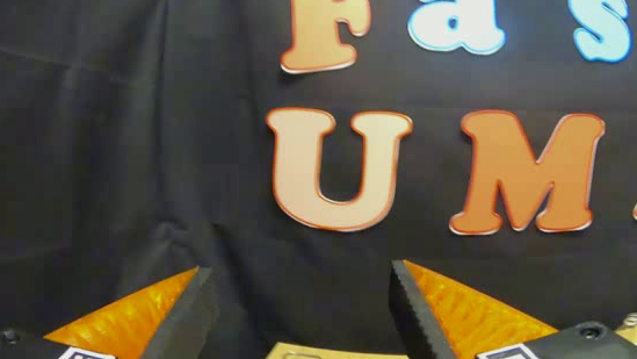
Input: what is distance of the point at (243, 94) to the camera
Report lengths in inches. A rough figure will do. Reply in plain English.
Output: The z-distance from the camera to the point at (243, 94) is 35 inches.
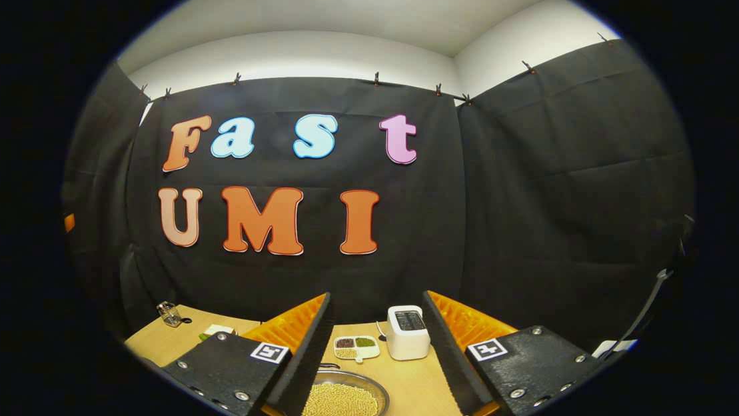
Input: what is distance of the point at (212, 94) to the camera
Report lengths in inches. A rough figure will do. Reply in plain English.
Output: The z-distance from the camera to the point at (212, 94) is 30 inches.
